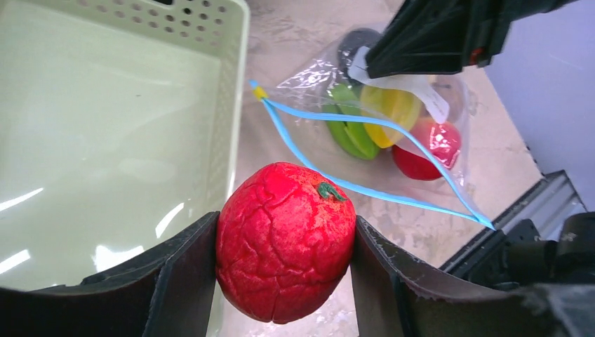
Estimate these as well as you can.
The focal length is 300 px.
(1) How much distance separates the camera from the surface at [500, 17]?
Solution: Approximately 206 mm.
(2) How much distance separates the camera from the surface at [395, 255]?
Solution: Approximately 92 mm.
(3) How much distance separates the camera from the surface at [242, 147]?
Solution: Approximately 329 mm.
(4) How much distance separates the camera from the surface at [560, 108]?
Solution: Approximately 571 mm.
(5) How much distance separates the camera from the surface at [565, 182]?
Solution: Approximately 595 mm.
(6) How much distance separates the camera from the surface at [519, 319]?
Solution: Approximately 37 mm.
